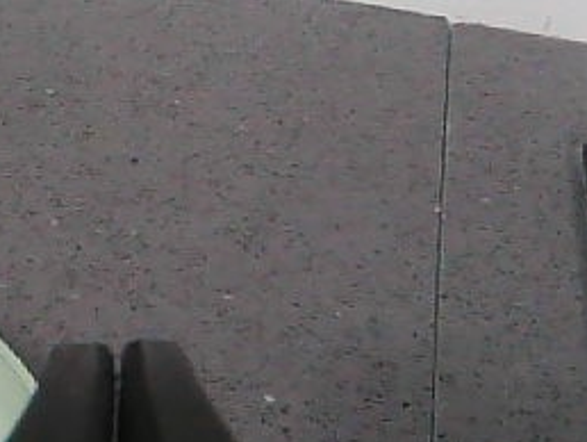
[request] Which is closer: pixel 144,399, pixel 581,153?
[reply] pixel 144,399
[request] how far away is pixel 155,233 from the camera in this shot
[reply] 45.4 centimetres
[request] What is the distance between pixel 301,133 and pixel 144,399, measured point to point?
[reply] 42.5 centimetres
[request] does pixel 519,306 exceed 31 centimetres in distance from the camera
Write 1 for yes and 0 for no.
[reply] 1
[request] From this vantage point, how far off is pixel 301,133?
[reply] 52.3 centimetres
